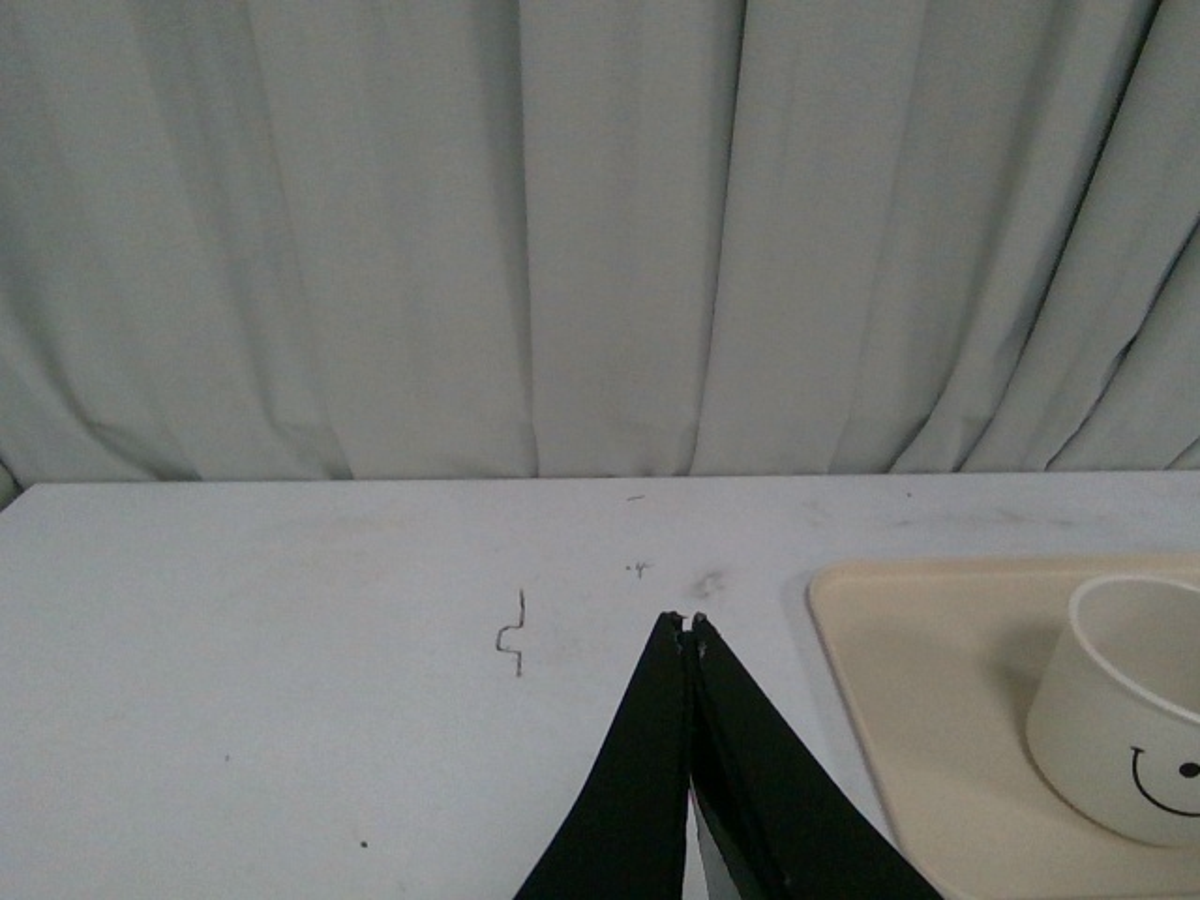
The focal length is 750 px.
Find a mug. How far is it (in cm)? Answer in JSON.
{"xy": [1125, 704], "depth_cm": 30.1}
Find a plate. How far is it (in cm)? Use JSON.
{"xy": [919, 677], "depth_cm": 41.4}
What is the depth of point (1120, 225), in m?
0.456
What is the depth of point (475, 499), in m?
0.567
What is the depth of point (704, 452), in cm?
56.4
